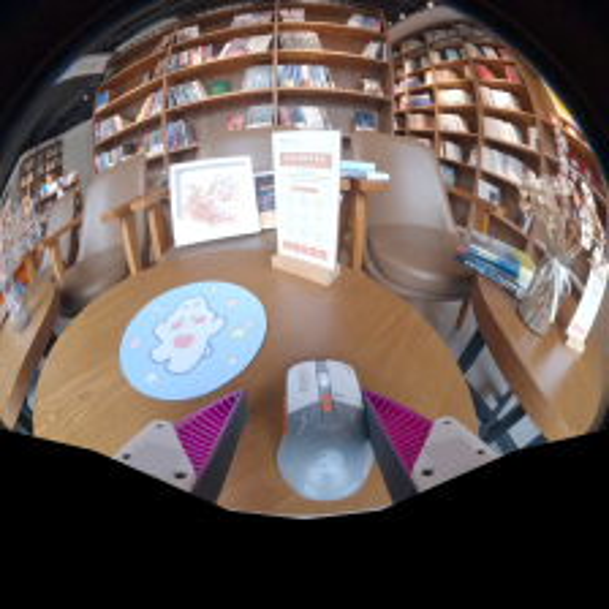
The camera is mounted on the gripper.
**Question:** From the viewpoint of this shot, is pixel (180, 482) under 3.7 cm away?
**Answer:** no

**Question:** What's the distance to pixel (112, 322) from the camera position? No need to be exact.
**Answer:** I'd say 27 cm.

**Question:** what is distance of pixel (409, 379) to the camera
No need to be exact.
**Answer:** Estimated at 22 cm.

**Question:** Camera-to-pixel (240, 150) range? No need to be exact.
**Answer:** 78 cm from the camera.

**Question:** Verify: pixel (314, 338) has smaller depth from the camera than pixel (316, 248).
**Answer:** yes

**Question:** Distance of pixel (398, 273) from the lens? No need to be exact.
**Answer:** 61 cm.

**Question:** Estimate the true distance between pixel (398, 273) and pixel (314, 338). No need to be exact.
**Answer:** roughly 44 cm

